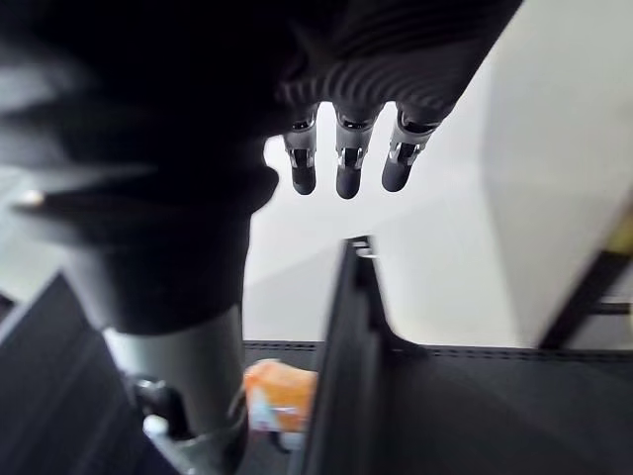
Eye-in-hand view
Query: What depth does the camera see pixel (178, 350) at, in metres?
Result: 0.088 m
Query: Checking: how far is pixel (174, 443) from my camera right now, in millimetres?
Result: 109 mm
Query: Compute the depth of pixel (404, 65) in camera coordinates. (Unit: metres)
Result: 0.062 m
